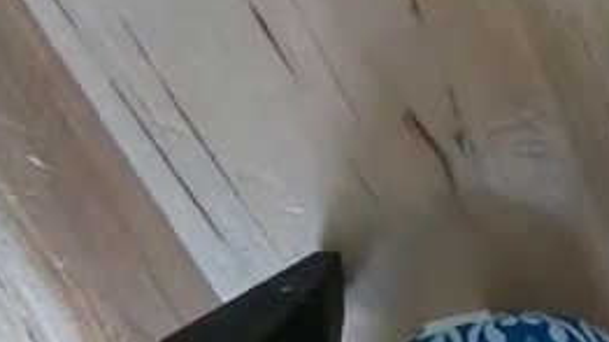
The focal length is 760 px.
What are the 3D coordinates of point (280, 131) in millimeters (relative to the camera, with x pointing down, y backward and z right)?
(-5, -103, -3)

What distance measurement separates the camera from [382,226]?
0.107 metres

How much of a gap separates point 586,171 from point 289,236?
0.043 metres

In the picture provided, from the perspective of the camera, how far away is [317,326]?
3.67 inches

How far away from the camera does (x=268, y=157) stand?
0.104m

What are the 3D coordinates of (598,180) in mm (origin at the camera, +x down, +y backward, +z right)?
(1, -102, 42)

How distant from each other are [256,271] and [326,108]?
0.085 feet

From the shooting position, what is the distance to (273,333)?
0.266ft

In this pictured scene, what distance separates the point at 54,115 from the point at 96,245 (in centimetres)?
1.8

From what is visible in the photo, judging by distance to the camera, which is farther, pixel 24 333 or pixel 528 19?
pixel 24 333

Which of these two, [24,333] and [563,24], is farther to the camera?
[24,333]

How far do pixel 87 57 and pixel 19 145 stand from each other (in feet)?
0.049

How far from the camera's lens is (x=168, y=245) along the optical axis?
4.31 inches

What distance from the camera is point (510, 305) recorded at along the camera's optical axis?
110 mm

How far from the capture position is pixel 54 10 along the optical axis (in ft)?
0.325

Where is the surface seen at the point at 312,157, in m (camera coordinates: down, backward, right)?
(-0.002, -0.103, 0.001)

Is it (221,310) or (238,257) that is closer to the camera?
(221,310)

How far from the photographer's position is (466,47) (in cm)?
9.7

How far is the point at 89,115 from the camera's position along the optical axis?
0.103 m
